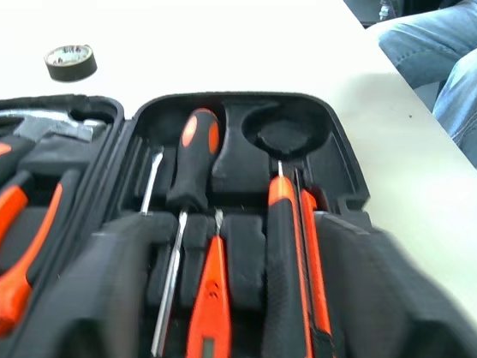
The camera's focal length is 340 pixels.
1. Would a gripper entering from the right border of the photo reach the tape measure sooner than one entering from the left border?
No
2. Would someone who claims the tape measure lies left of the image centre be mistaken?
No
